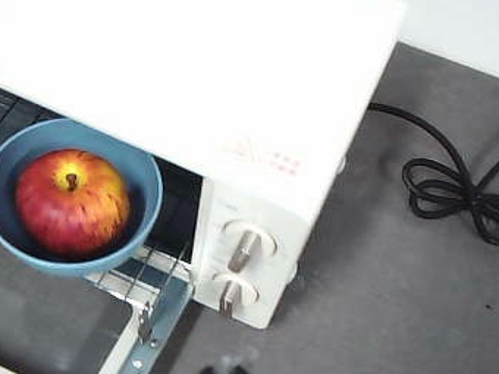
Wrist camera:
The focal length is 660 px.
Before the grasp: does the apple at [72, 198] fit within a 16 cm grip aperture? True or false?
True.
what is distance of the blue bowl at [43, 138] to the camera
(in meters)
0.460 m.
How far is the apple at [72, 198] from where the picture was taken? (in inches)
16.7 in.
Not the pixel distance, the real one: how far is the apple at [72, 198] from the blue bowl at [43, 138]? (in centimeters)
6.4 cm.
